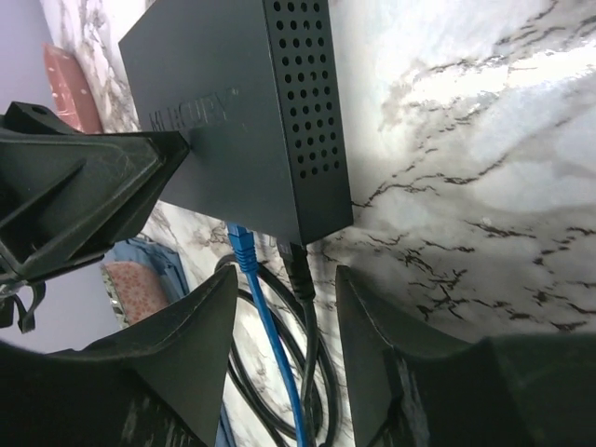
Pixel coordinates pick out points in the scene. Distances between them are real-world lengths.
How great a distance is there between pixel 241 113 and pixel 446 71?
68mm

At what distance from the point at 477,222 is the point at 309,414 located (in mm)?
155

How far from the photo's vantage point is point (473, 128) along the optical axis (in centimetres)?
9.1

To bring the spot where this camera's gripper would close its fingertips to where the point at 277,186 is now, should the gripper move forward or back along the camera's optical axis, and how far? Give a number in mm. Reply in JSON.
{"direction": "back", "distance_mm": 24}

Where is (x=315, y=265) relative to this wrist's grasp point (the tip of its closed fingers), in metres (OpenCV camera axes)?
(0.013, -0.001, 0.018)

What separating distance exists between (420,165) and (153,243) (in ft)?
1.167

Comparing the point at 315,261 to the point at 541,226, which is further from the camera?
the point at 315,261

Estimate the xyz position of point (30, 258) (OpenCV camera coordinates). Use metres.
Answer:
(-0.118, 0.014, 0.158)

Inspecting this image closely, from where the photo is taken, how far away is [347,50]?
0.115 meters

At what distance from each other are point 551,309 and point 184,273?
0.311m

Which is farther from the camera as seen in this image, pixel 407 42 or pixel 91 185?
pixel 91 185

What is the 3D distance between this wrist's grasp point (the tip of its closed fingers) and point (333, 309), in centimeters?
3.3

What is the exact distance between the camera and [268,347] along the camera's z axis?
0.240 meters

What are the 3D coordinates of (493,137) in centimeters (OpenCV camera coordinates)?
(4.7, -2.1, 8.8)

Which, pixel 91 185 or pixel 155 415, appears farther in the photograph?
pixel 91 185

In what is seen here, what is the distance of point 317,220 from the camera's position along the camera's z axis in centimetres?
12.6

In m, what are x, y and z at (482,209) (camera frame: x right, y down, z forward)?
(0.048, -0.004, 0.096)

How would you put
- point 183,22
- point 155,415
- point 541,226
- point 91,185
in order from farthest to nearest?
1. point 91,185
2. point 183,22
3. point 541,226
4. point 155,415

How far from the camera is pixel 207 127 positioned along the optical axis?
0.155m

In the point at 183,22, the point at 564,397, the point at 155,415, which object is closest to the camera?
the point at 564,397

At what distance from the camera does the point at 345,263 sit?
0.149 metres

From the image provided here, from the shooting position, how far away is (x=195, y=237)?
29.1cm

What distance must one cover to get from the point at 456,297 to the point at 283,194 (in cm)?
6.4

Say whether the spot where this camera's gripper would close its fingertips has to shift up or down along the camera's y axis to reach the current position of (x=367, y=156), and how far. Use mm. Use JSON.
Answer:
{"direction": "up", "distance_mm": 43}

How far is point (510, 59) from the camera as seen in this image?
0.263 feet

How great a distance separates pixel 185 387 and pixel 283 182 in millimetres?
67

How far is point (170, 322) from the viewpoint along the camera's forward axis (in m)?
0.088
